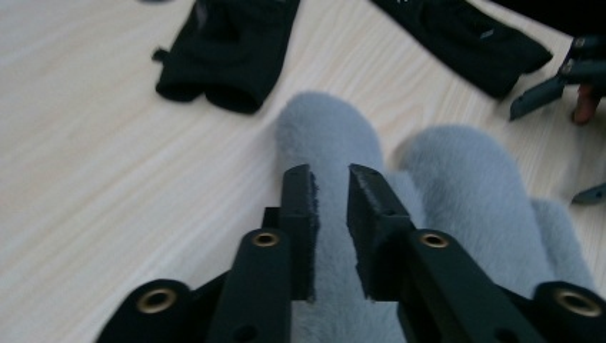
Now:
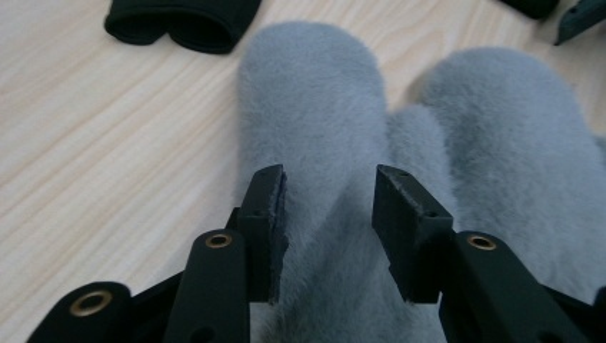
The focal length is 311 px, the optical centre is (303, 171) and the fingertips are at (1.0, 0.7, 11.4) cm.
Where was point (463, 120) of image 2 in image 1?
[434, 184]
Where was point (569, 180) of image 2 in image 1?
[508, 233]
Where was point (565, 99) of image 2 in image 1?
[509, 170]
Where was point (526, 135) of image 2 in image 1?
[479, 198]
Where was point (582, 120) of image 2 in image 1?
[522, 187]
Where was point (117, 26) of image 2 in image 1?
[166, 89]
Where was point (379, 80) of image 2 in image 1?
[373, 141]
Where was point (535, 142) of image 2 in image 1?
[485, 203]
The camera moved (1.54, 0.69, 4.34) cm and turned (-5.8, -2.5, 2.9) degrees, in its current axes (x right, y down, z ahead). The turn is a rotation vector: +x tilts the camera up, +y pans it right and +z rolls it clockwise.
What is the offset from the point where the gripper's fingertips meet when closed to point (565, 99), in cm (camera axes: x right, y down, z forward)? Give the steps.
Same point in image 1: (509, 170)
Lens distortion: small
Without the rotation = (509, 170) rotated by (5.8, 2.5, -2.9) degrees = (530, 127)
Disparity in x = 530 - 565 = -35 px
Pixels from centre = 530 - 303 = 227 px
Depth = (focal length · move right - pixels from centre · move ahead) / disparity = (311 · 1.54 - 227 · 4.34) / (-35) = (478.94 - 985.18) / (-35) = -506.24 / (-35) = 14.5 cm
Right of the camera ≈ 12.4 cm
Down from the camera ≈ -3.4 cm
From the fingertips = (right, down, depth) - fingertips = (12.4, -3.4, 14.5) - (1.0, 0.7, 11.4) = (11.4, -4.1, 3.1) cm
Between the fingers? no
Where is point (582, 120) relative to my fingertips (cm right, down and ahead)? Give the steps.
Same point in image 1: (522, 187)
Lens distortion: small
Without the rotation = (522, 187) rotated by (5.8, 2.5, -2.9) degrees = (543, 144)
Disparity in x = 543 - 582 = -39 px
Pixels from centre = 543 - 303 = 240 px
Depth = (focal length · move right - pixels from centre · move ahead) / disparity = (311 · 1.54 - 240 · 4.34) / (-39) = (478.94 - 1041.6) / (-39) = -562.66 / (-39) = 14.4 cm
Right of the camera ≈ 13.1 cm
Down from the camera ≈ -2.4 cm
From the fingertips = (right, down, depth) - fingertips = (13.1, -2.4, 14.4) - (1.0, 0.7, 11.4) = (12.1, -3.1, 3.0) cm
Between the fingers? no
